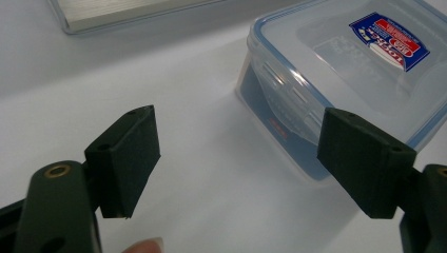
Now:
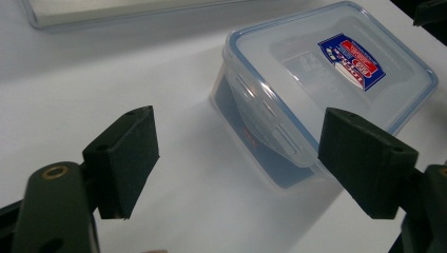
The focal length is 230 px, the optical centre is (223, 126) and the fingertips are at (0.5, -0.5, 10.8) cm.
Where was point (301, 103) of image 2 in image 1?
[334, 88]
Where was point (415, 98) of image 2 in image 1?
out of view
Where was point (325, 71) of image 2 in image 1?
[359, 53]
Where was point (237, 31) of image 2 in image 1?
[261, 18]
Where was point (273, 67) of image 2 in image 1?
[302, 53]
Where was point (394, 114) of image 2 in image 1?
[441, 98]
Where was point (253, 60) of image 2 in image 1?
[280, 46]
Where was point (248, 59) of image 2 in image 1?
[274, 46]
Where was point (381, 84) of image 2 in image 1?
[425, 64]
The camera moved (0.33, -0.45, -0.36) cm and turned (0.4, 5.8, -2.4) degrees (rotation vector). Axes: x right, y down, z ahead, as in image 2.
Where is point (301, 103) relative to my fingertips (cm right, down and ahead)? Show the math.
Same point in image 1: (334, 88)
Lens distortion: small
Corrected for the turn = (334, 88) rotated by (-0.4, -5.8, 2.4) degrees = (308, 95)
Disparity in y = 95 - 103 = -8 px, too small to triangulate
Depth by eye ~ 14.3 cm
Right of the camera = (x - centre x) * depth / focal length = (301 - 223) * 14.3 / 230 = 4.8 cm
Down from the camera = (y - centre y) * depth / focal length = (103 - 126) * 14.3 / 230 = -1.4 cm
Offset = (right, down, depth) - fingertips = (4.8, -1.4, 14.3) - (0.5, -0.5, 10.8) = (4.3, -0.9, 3.5) cm
Would closing now pinch that exact spot? no
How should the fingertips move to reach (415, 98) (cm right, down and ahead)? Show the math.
Same point in image 1: out of view, so can't triangulate
Depth by eye ~ 18.7 cm
Right of the camera ~ 15.8 cm
Down from the camera ~ -2.3 cm
Offset = (right, down, depth) - fingertips = (15.8, -2.3, 18.7) - (0.5, -0.5, 10.8) = (15.3, -1.8, 7.9) cm
Would closing now pinch that exact spot? no
